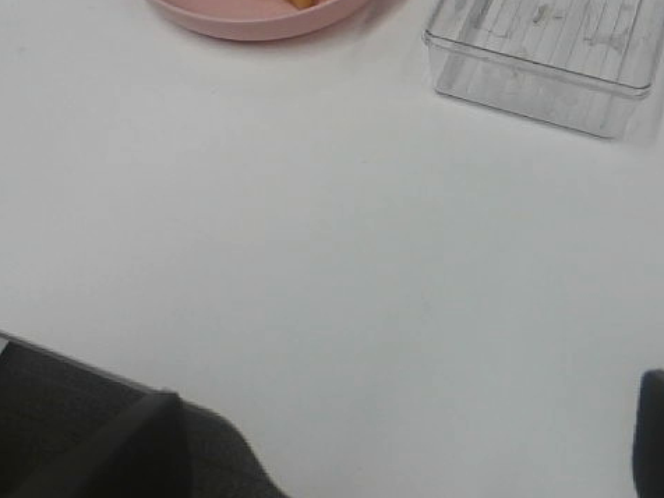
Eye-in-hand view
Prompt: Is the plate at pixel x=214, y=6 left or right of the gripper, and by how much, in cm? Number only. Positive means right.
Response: -11.8

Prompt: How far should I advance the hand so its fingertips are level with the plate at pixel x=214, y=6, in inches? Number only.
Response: 16.1

